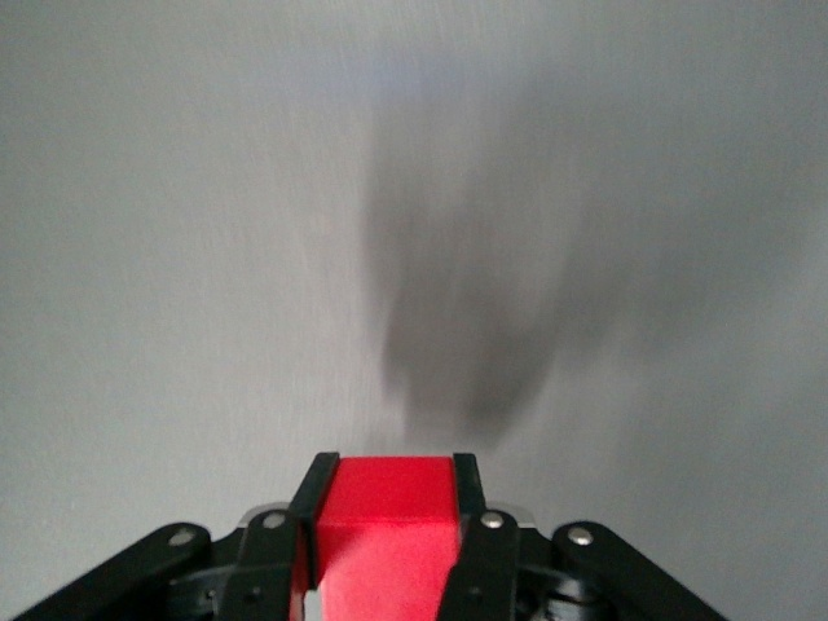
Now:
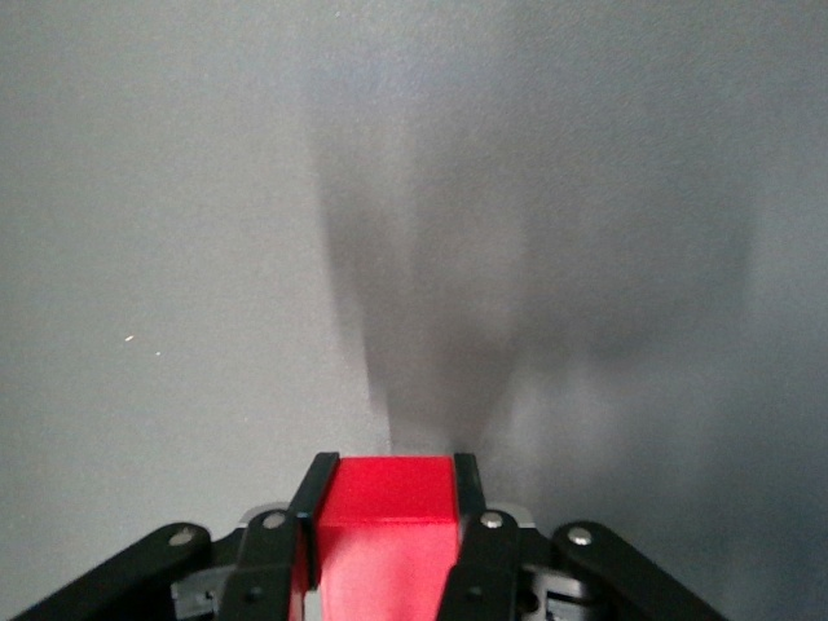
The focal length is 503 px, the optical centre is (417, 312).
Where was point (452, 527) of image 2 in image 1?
moved
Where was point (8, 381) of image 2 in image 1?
out of view
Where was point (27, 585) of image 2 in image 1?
out of view
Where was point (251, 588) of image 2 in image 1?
on the gripper
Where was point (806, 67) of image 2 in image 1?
out of view
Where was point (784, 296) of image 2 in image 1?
out of view
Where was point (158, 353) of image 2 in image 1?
out of view
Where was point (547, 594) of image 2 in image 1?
on the gripper
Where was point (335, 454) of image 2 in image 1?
on the gripper
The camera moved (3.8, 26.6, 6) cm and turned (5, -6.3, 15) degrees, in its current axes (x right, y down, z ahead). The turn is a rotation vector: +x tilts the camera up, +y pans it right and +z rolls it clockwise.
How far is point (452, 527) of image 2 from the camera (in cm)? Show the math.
Same point in image 1: it moved, so can't triangulate
Estimated depth ≈ 11.4 cm
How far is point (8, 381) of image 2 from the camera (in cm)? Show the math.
Same point in image 1: out of view, so can't triangulate
Estimated depth ≈ 20.3 cm
